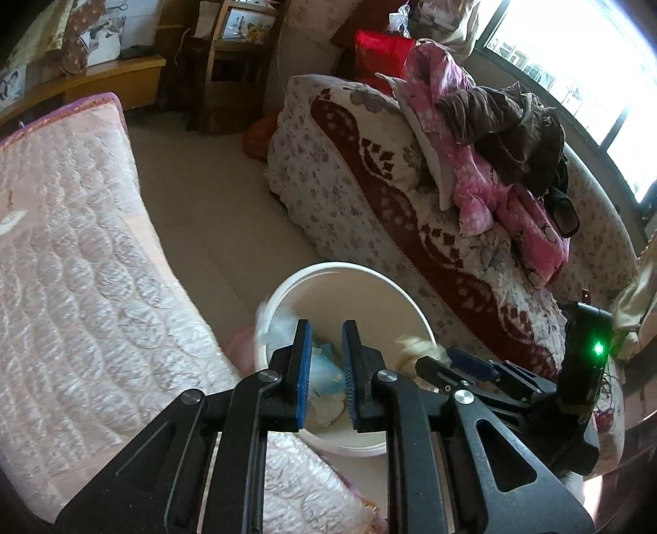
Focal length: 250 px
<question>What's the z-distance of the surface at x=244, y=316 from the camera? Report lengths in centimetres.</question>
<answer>About 66.6 cm.</answer>
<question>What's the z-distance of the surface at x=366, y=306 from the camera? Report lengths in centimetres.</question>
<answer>About 42.2 cm.</answer>
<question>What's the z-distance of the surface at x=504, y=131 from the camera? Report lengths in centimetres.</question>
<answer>About 44.5 cm.</answer>
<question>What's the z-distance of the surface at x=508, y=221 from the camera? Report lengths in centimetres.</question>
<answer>About 54.7 cm.</answer>
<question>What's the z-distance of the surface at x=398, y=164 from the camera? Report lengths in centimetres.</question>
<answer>About 53.4 cm.</answer>
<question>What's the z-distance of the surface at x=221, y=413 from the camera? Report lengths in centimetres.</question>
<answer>About 6.4 cm.</answer>
